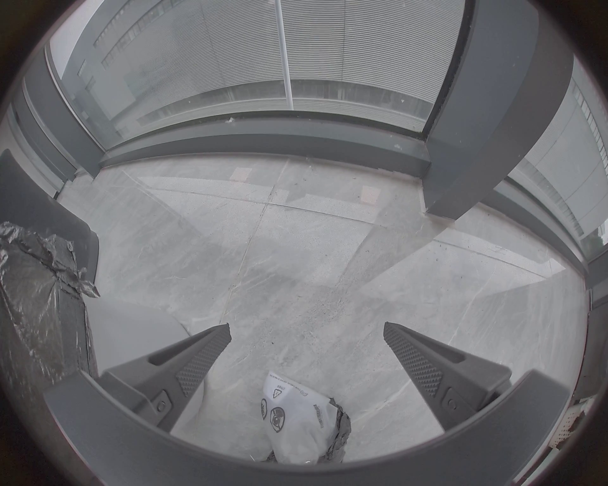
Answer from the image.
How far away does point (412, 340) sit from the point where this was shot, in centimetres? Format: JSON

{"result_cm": 6.5}

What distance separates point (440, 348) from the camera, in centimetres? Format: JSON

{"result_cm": 5.1}

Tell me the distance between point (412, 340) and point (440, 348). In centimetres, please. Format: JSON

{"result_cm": 1.5}

